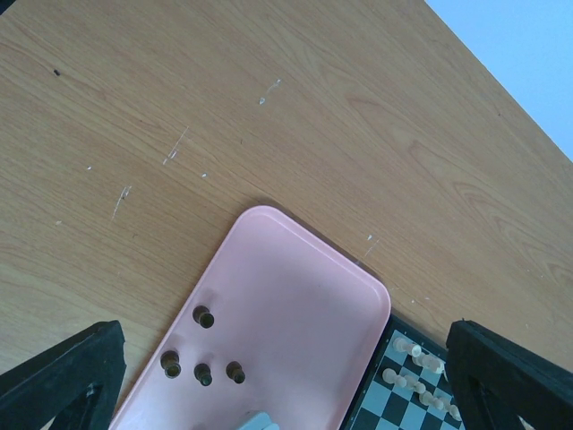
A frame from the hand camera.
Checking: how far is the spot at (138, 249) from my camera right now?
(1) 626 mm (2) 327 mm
2
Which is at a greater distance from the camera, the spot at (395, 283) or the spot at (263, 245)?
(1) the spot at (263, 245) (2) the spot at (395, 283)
2
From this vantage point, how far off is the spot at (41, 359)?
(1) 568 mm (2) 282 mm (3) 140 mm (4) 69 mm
4
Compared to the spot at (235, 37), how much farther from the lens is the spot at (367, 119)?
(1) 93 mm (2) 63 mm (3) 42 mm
2
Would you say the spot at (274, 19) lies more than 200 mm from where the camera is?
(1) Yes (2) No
1
